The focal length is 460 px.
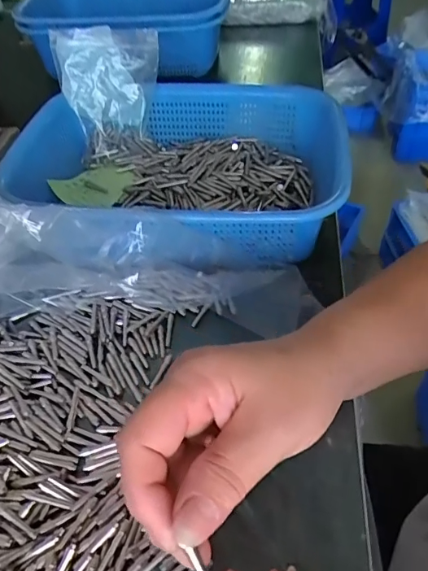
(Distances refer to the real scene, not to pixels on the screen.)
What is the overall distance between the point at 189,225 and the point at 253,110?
20.2cm

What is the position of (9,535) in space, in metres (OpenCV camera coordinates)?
(-0.108, 0.132, 0.241)

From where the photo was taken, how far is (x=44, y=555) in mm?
241

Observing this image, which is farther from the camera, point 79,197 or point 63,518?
point 79,197

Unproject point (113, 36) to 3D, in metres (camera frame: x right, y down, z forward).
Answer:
(-0.096, -0.237, 0.434)

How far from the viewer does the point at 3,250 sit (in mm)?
303

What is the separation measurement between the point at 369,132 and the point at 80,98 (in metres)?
2.080

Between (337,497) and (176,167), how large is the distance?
321 millimetres

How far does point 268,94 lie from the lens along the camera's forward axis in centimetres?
45.8

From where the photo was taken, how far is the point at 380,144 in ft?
7.650

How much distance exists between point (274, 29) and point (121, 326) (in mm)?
704

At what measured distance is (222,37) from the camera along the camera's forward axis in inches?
31.76

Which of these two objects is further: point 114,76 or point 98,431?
point 114,76

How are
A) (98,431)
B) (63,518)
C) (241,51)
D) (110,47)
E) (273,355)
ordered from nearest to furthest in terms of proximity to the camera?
(273,355) < (63,518) < (98,431) < (110,47) < (241,51)

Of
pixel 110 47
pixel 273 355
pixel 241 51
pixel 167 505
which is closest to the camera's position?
pixel 167 505

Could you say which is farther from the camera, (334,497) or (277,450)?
(334,497)

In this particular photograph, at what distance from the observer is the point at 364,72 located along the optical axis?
2.264m

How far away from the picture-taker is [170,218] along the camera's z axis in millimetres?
325

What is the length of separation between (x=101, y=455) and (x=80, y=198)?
266 mm

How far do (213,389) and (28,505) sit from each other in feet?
0.477

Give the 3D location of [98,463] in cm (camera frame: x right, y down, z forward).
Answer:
(-7.1, 10.8, 27.8)

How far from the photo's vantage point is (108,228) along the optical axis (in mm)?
332

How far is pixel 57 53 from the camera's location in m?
0.434
